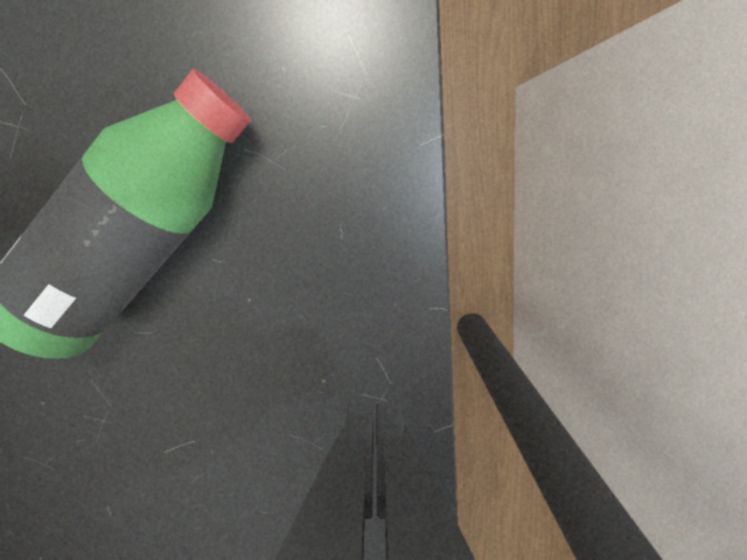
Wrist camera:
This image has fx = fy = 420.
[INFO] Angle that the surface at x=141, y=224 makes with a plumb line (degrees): 56°
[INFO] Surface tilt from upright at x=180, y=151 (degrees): 58°
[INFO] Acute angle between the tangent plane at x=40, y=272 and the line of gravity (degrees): 84°
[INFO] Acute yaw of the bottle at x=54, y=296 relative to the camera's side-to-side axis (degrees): 46°
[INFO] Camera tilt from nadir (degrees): 15°
